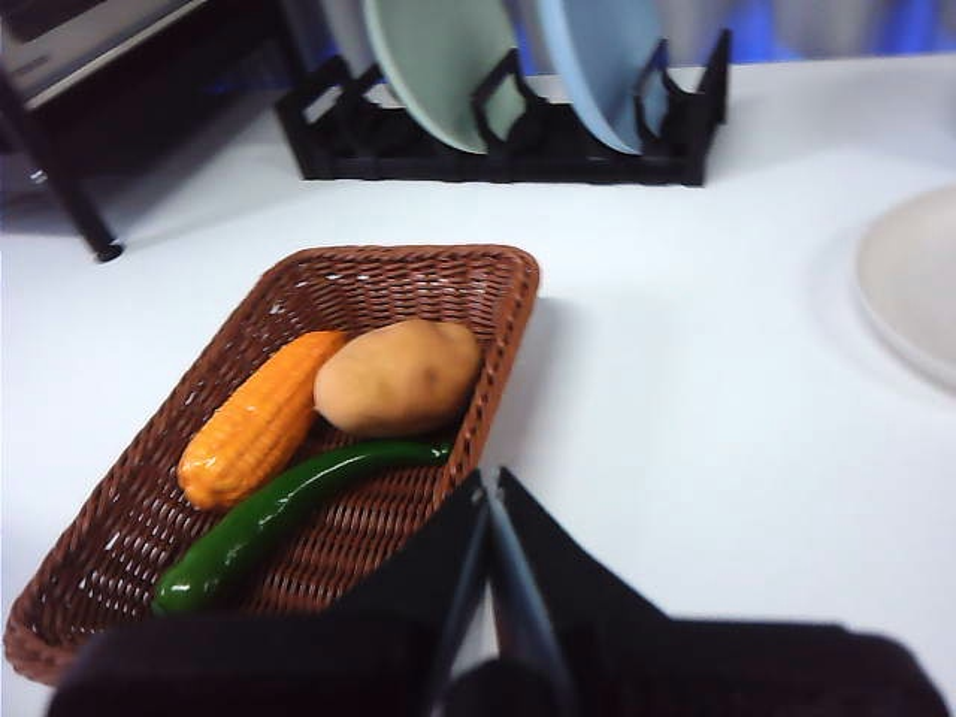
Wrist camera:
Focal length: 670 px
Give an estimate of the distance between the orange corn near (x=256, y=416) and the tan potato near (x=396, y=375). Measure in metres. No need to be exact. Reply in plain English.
Going straight from the orange corn near (x=256, y=416) to the tan potato near (x=396, y=375) covers 0.08 metres.
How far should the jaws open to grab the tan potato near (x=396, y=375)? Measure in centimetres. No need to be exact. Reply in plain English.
To grasp the tan potato near (x=396, y=375), the gripper must open about 6 centimetres.
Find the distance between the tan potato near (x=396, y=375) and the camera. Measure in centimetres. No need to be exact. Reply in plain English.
The distance between the lens and the tan potato near (x=396, y=375) is 35 centimetres.
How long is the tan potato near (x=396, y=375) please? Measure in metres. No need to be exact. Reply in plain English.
Physically, the tan potato near (x=396, y=375) is about 0.09 metres in length.
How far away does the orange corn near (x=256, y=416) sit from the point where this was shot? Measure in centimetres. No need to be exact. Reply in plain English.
The camera sees the orange corn near (x=256, y=416) at a depth of 37 centimetres.
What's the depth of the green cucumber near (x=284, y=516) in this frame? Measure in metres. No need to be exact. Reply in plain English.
The z-distance from the camera to the green cucumber near (x=284, y=516) is 0.34 metres.
